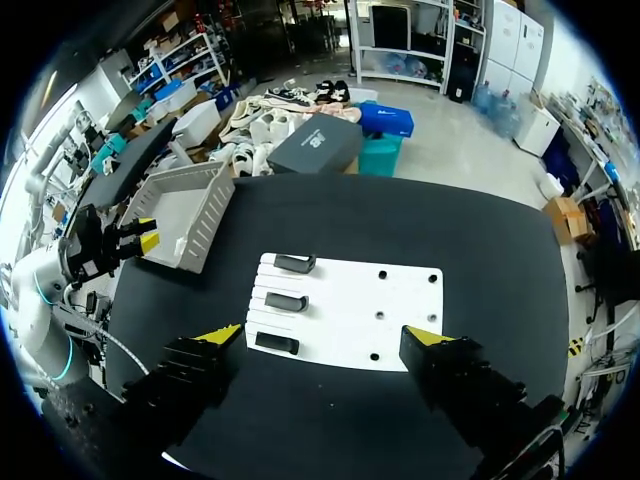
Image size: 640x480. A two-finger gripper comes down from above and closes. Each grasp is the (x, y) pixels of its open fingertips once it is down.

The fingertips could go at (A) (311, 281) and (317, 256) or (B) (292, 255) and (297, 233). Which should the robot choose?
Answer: A

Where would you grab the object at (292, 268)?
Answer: [[295, 280], [300, 255]]

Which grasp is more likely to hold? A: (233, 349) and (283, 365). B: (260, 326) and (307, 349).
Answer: B

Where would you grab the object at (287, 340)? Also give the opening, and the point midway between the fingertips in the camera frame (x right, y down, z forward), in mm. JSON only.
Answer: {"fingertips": [[278, 356], [283, 329]], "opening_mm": 42, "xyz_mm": [-62, 132, 278]}

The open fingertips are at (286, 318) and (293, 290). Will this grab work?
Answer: Yes

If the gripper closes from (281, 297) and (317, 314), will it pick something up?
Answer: No

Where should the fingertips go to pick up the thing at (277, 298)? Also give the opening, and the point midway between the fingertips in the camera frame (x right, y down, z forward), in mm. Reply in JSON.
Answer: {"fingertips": [[287, 318], [292, 291]], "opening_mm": 42, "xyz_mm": [-50, 79, 302]}

